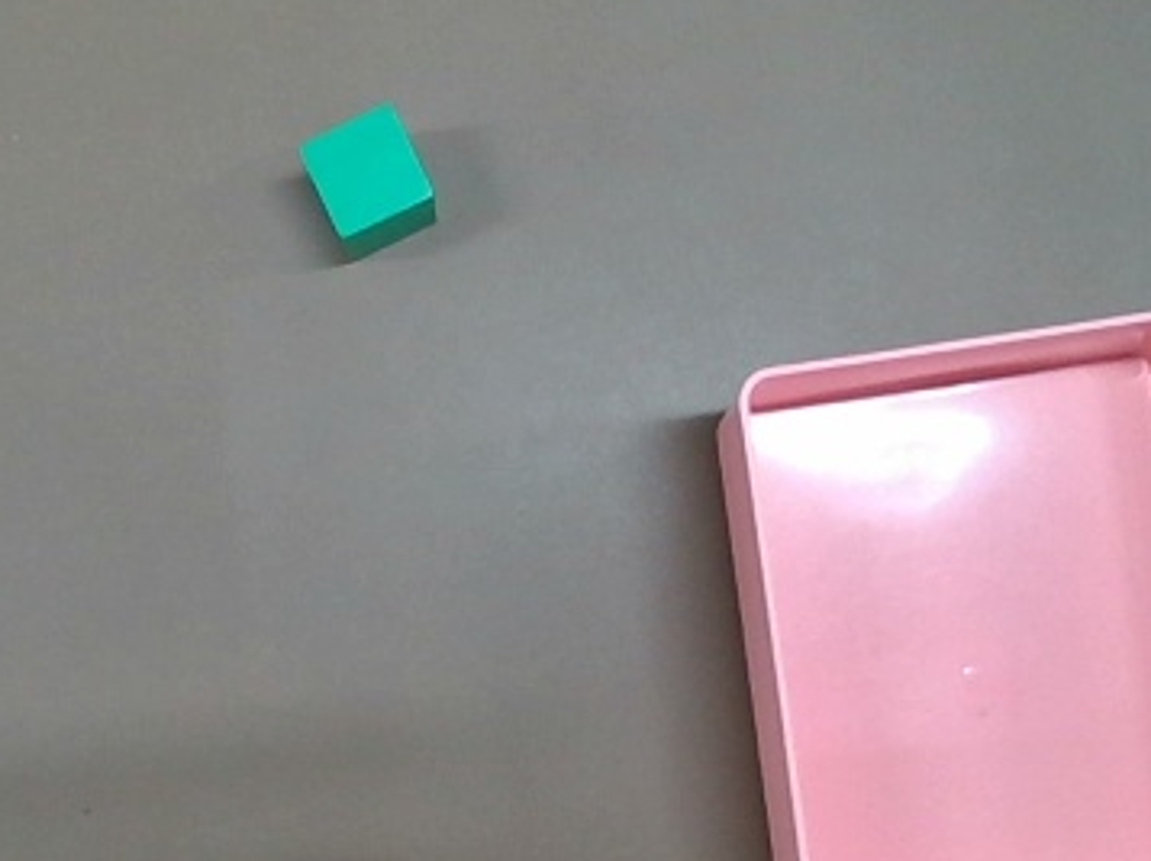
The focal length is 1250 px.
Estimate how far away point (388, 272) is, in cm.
63.0
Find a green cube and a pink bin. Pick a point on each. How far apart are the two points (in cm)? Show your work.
Green cube: pixel (365, 172), depth ≈ 58.0 cm
Pink bin: pixel (1033, 553), depth ≈ 63.2 cm
Gap in the image plane ≈ 37.8 cm
Depth gap = 63.2 - 58.0 = 5.2 cm
Straight-line distance = √(gap in the image plane² + depth gap²) = √(37.8² + 5.2²) = 38.2 cm
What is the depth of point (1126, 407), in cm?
62.6
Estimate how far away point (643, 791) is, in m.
0.644
